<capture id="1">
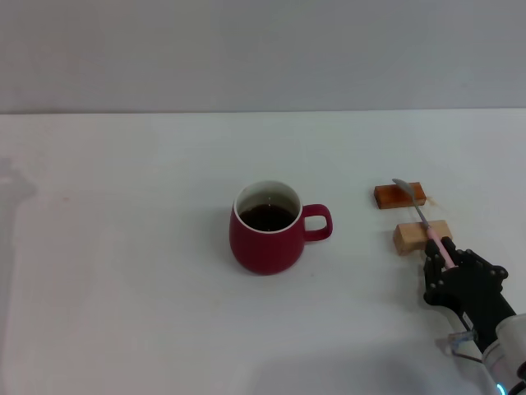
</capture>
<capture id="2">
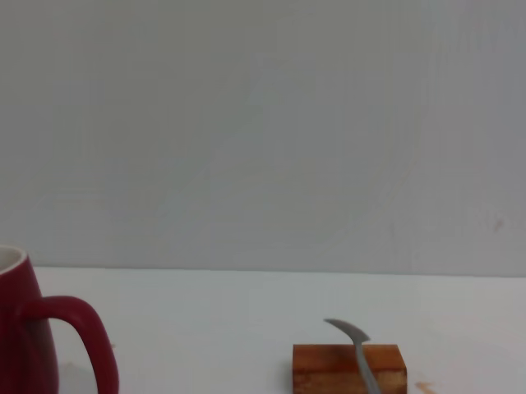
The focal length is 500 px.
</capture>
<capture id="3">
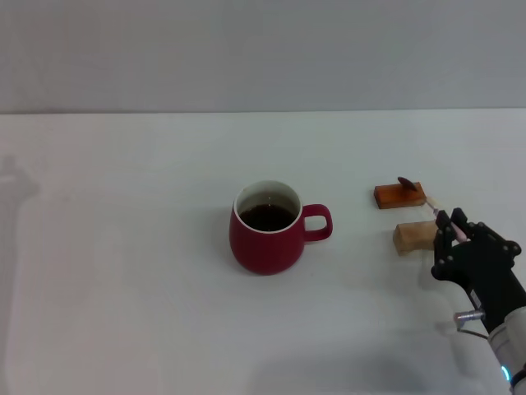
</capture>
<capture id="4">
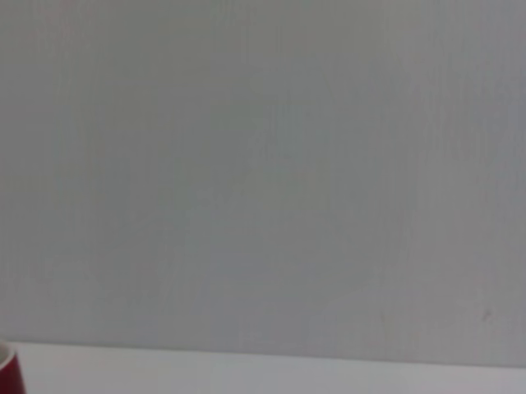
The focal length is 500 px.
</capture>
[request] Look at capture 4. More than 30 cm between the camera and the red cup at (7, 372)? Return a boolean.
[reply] false
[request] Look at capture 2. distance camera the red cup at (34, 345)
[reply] approx. 23.1 cm
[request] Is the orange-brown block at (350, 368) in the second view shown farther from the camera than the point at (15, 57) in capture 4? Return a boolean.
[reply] false
